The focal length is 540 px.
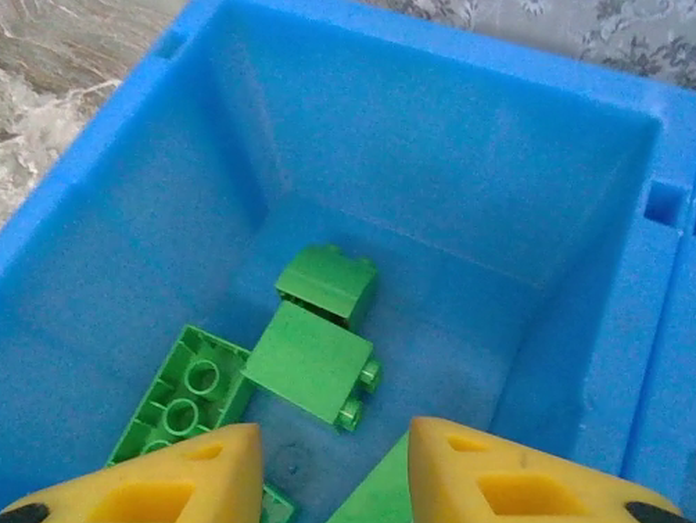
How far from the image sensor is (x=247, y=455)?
8.3cm

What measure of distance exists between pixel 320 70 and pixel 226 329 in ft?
0.389

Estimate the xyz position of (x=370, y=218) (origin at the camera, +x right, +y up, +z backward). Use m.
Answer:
(0.010, 0.019, -0.239)

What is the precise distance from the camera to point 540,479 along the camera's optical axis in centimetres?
7.2

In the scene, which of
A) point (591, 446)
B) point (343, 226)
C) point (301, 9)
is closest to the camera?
point (591, 446)

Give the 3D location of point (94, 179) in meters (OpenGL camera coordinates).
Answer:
(-0.071, 0.023, -0.148)

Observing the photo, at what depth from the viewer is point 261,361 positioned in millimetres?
194

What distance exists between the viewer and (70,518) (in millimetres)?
62

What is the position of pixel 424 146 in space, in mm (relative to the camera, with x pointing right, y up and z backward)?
(26, 38, -180)

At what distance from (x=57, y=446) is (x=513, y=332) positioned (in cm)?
17.1

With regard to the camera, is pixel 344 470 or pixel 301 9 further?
pixel 344 470

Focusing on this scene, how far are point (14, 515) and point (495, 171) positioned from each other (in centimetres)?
15.4

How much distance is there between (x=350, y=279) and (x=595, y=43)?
0.155 meters

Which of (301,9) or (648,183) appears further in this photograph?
(301,9)

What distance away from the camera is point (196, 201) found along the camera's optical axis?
7.80 inches

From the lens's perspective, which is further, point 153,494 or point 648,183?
point 648,183

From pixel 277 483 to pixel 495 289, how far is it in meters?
0.116

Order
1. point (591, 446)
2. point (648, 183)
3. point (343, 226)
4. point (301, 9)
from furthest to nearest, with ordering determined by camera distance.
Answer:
point (343, 226) > point (301, 9) > point (648, 183) > point (591, 446)

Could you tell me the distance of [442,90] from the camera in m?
0.157

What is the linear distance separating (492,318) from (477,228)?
4.1cm

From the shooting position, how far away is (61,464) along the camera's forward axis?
0.590 feet

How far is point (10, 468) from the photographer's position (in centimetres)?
15.7

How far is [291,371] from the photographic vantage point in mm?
192
